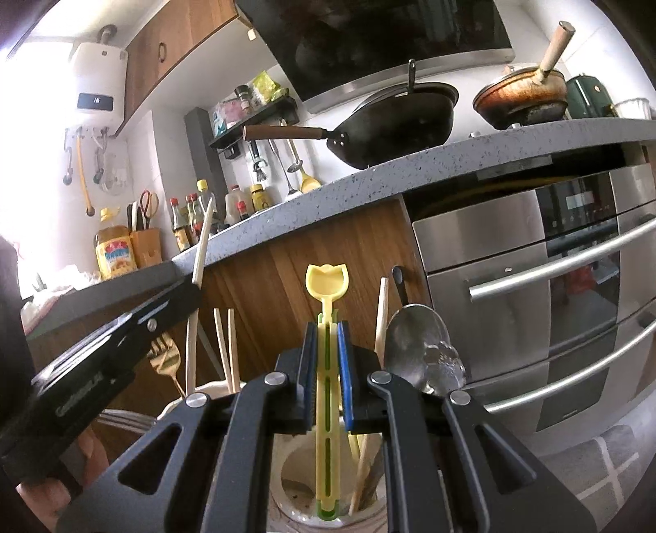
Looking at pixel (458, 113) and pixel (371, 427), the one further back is pixel (458, 113).
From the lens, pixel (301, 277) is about 39.7 centimeters away.
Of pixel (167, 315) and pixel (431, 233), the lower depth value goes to pixel (167, 315).
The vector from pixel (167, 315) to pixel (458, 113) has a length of 100.3 centimeters.
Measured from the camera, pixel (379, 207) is 33.3 centimeters away.
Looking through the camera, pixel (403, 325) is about 12.3 centimeters away.
